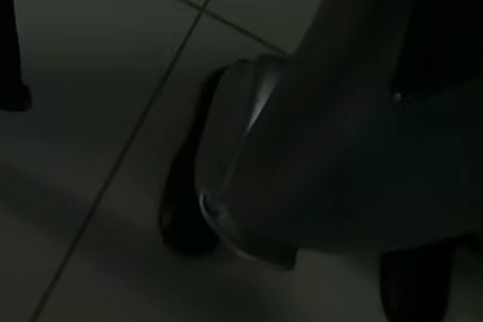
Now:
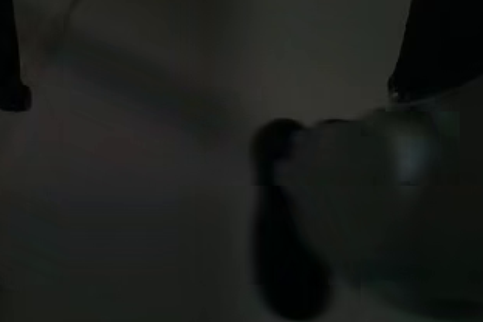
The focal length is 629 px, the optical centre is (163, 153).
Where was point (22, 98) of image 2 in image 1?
on the gripper
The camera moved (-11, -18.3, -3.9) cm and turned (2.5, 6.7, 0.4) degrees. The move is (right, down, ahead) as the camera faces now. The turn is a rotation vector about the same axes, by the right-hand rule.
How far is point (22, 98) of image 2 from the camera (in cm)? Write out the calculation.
Same point in image 1: it moves with the camera, so can't triangulate
Depth by eye ≈ 11.2 cm
